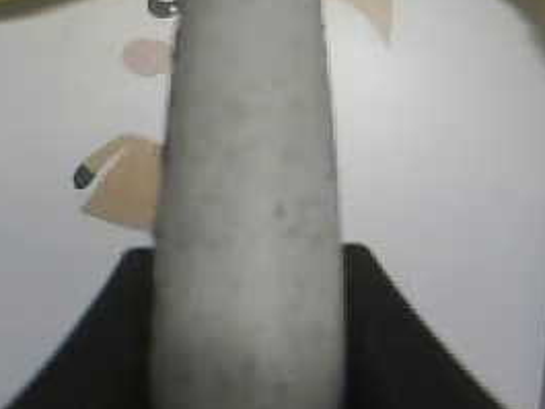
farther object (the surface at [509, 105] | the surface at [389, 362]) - The surface at [509, 105].
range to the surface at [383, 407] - 0.086 m.
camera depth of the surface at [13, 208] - 0.274 m.
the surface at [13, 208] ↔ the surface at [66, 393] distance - 0.195 m.
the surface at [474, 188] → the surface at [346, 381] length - 0.199 m.
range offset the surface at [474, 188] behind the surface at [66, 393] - 0.200 m.
